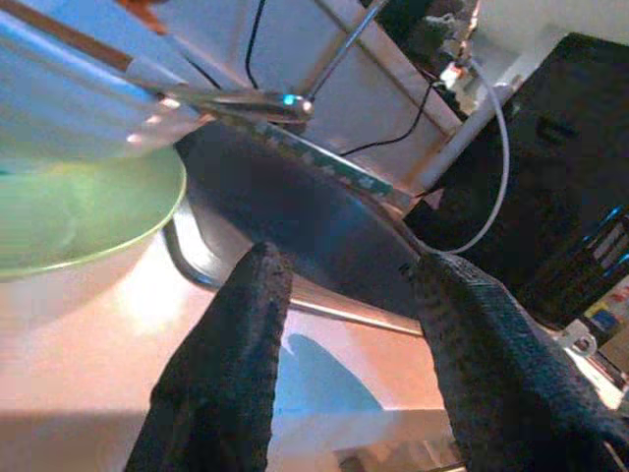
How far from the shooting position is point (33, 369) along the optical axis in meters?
0.111

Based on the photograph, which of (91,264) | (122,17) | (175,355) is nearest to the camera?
(175,355)

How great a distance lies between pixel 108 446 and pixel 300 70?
0.563 m

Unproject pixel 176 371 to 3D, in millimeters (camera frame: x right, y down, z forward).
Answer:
(-23, 21, 65)

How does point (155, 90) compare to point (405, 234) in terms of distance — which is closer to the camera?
point (155, 90)

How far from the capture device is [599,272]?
69.0cm

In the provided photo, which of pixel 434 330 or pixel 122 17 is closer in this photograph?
pixel 434 330

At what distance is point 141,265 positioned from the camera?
0.170m

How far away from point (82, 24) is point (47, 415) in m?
0.183

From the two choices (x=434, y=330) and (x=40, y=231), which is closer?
(x=434, y=330)

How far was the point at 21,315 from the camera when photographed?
11.8 cm

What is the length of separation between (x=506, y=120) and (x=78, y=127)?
71.9 cm

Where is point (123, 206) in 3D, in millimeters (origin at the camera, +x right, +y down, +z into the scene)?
(-86, -15, 176)

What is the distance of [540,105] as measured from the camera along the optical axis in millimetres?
653

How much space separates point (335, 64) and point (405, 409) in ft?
1.650

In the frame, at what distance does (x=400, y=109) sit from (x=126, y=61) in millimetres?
625

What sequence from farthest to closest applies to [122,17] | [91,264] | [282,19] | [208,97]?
[282,19] > [122,17] > [91,264] > [208,97]

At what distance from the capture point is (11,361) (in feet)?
0.355

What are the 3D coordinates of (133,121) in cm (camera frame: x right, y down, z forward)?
(-5.9, -3.8, 12.6)

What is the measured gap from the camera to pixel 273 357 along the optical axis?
2.90 inches

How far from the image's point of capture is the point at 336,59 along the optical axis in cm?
57.2

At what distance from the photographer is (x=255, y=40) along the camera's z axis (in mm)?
532

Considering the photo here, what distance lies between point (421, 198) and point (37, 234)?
684 millimetres
